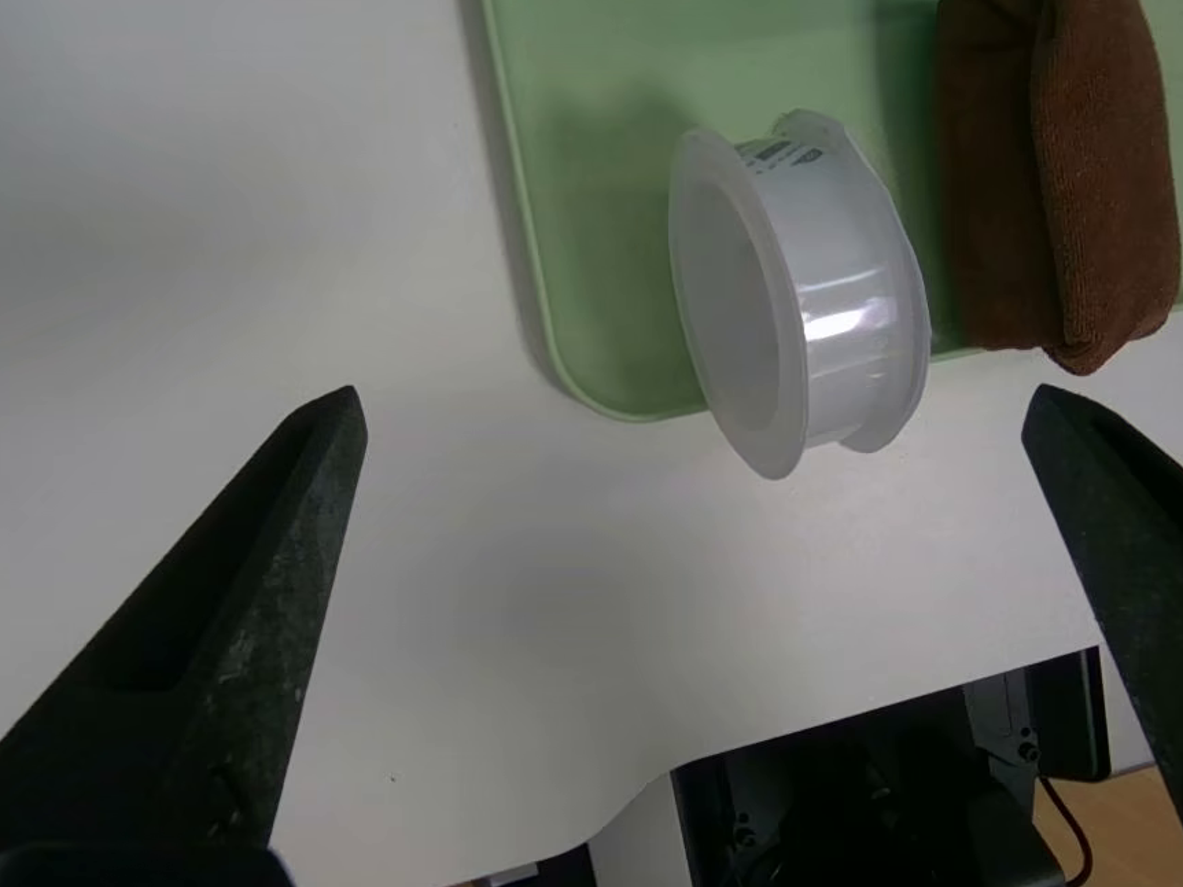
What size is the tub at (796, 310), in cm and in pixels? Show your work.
Physical size ≈ 8.8 cm
Opposite edges: (758, 139), (841, 445)
Apparent size = sqrt((841 - 758)^2 + (445 - 139)^2) = 317 px
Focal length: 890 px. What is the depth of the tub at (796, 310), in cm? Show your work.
Depth = focal length * physical size / apparent size = 890 * 8.8 / 317 = 24.7 cm
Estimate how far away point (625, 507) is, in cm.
33.5
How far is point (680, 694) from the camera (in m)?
0.352
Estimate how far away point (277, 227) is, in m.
0.296
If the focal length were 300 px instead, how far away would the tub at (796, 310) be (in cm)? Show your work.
Depth = focal length * physical size / apparent size = 300 * 8.8 / 317 = 8.3 cm
